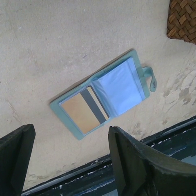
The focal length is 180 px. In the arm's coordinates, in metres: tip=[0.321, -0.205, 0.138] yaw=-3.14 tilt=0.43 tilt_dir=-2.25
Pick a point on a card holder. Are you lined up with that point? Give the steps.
Card holder: pixel (105, 96)
Where the gripper would land: (50, 73)
Gap right in the image ≈ 0.087 m
Gap up in the image ≈ -0.047 m
Image right, in the arm's axes = (cos(yaw), sin(yaw)) = (cos(-3.14), sin(-3.14)) = (-1.000, -0.002)
Image up, in the arm's axes = (-sin(yaw), cos(yaw)) = (0.002, -1.000)
Move = gap right × image right + gap up × image up = 0.087 × (-1.000, -0.002) + (-0.047) × (0.002, -1.000) = (-0.087, 0.047) m
New position = tip + move = (0.321, -0.205) + (-0.087, 0.047) = (0.234, -0.158) m
Length of the move = √((-0.087)² + 0.047²) = 0.099 m
Lined up (within 0.02 m)? 0.099 ≥ 0.02, so no
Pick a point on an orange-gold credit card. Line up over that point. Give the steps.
Orange-gold credit card: pixel (83, 112)
Where the gripper would land: (50, 73)
Gap right in the image ≈ 0.052 m
Gap up in the image ≈ -0.074 m
Image right, in the arm's axes = (cos(yaw), sin(yaw)) = (cos(-3.14), sin(-3.14)) = (-1.000, -0.002)
Image up, in the arm's axes = (-sin(yaw), cos(yaw)) = (0.002, -1.000)
Move = gap right × image right + gap up × image up = 0.052 × (-1.000, -0.002) + (-0.074) × (0.002, -1.000) = (-0.052, 0.074) m
New position = tip + move = (0.321, -0.205) + (-0.052, 0.074) = (0.269, -0.131) m
Length of the move = √((-0.052)² + 0.074²) = 0.090 m
Lined up before the move (within 0.02 m)? 0.090 ≥ 0.02, so no
